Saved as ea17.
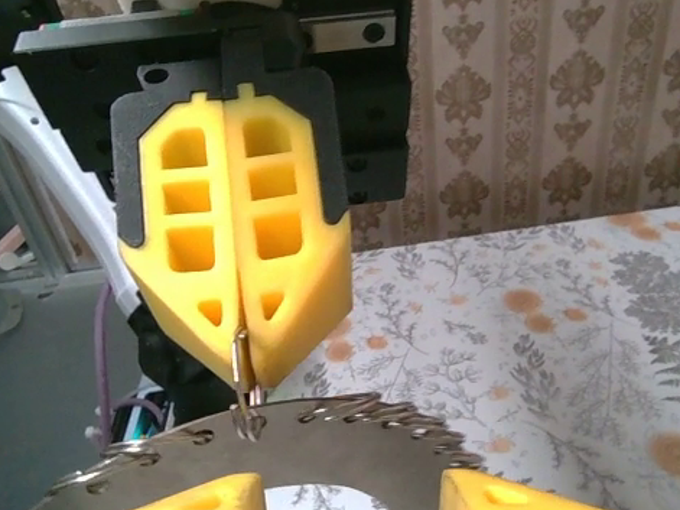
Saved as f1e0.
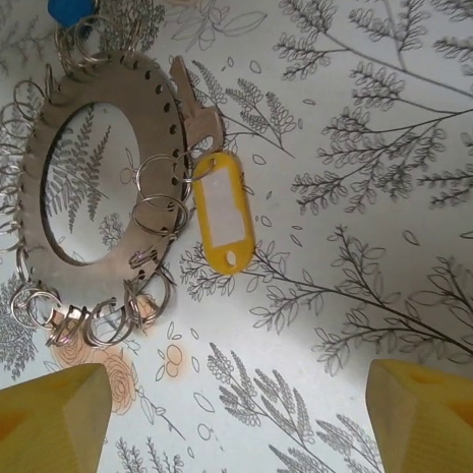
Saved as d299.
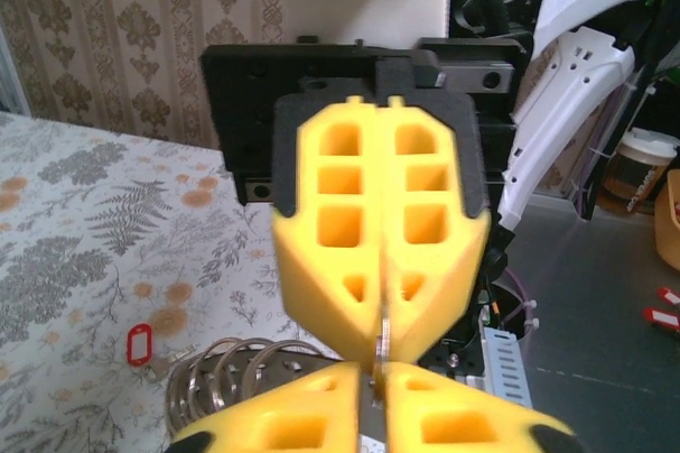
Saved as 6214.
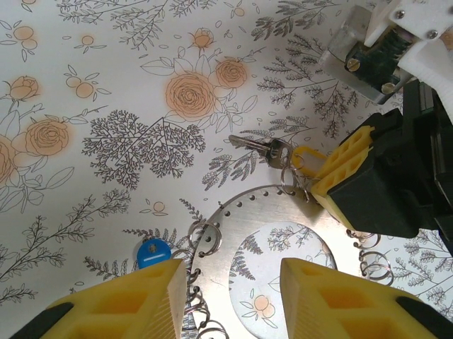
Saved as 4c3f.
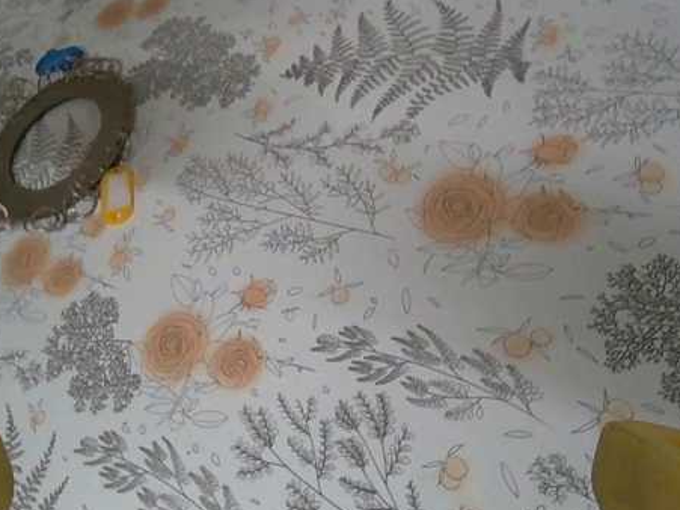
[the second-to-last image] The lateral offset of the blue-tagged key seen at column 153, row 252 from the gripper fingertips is 5.3 cm left.
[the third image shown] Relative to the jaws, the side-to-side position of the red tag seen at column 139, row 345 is 22.4 cm left.
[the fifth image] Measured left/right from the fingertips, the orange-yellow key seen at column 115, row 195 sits 12.2 cm left.
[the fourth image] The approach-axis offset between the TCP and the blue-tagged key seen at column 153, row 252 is 7.2 cm.
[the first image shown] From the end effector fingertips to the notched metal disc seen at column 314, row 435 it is 3.3 cm.
